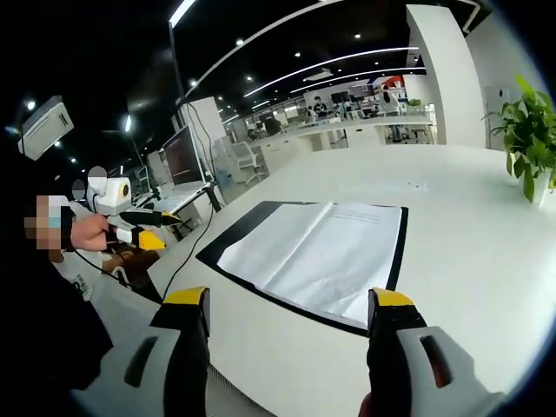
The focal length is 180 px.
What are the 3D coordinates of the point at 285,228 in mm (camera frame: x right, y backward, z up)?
(1, -463, -41)

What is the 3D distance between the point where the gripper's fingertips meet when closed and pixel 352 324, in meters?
0.142

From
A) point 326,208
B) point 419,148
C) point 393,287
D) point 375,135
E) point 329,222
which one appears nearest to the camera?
point 393,287

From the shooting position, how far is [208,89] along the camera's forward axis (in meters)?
3.764

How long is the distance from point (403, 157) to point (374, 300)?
0.828m

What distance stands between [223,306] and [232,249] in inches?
6.80

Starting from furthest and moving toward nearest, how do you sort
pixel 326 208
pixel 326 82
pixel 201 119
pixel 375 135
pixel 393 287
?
pixel 326 82 → pixel 201 119 → pixel 375 135 → pixel 326 208 → pixel 393 287

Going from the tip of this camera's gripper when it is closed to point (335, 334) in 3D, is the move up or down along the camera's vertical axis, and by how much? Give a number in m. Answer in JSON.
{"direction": "down", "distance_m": 0.100}

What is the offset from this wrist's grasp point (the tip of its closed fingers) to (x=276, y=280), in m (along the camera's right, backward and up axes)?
(-0.018, -0.183, -0.057)

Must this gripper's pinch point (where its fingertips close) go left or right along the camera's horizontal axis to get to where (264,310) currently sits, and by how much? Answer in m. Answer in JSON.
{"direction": "left", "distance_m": 0.037}

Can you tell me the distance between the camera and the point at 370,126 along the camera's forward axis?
2.003 metres

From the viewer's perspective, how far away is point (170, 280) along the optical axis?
1.314 feet

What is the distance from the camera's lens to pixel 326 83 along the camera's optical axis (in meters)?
4.534

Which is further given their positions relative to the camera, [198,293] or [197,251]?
[197,251]

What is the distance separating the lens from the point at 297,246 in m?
0.377

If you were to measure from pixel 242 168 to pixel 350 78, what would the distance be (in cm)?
431.3

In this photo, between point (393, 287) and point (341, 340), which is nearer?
point (341, 340)

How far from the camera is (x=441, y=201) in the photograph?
343 millimetres

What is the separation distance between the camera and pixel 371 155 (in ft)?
2.619

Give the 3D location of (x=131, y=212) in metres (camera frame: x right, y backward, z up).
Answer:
(-0.314, -0.280, 0.001)

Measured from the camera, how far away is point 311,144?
293.0 centimetres

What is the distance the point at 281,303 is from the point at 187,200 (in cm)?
49.9

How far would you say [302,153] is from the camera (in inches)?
108.19

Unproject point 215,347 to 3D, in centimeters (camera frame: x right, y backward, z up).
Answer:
(-10.8, -21.6, -21.3)

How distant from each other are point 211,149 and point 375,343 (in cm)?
458.2

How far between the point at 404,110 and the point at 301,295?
498.2 cm

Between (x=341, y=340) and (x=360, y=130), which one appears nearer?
(x=341, y=340)
